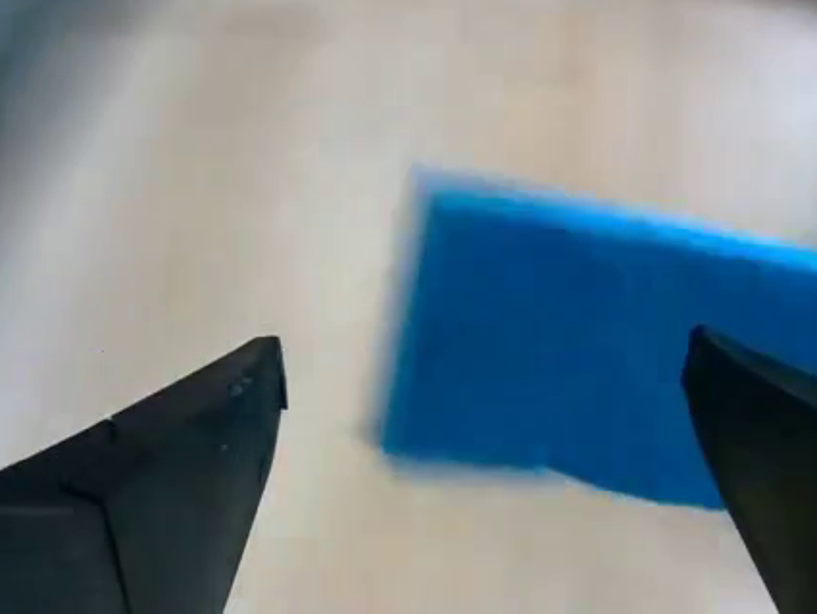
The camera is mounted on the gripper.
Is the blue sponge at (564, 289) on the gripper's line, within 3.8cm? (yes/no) yes
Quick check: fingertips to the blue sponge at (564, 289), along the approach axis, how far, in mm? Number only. 23
